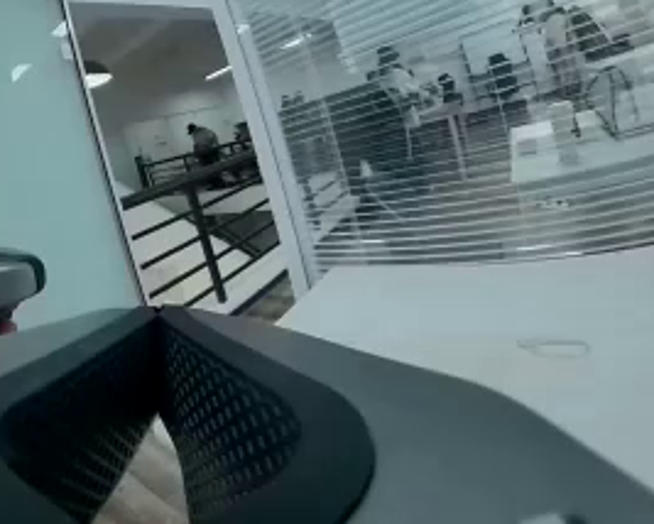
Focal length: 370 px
The scene depth at the surface at <422, 378> is 0.1m.
The distance between the lens and the surface at <91, 99> is 1.3m.
For the surface at <123, 3> versus the surface at <79, 64>, the deeper object is the surface at <123, 3>.
The z-distance from the camera to the surface at <451, 69> is 0.7m.
Checking the surface at <113, 273> against the surface at <280, 13>, the one with less depth is the surface at <280, 13>.
The surface at <451, 69> lies at a distance from the surface at <79, 64> of about 1.5m.
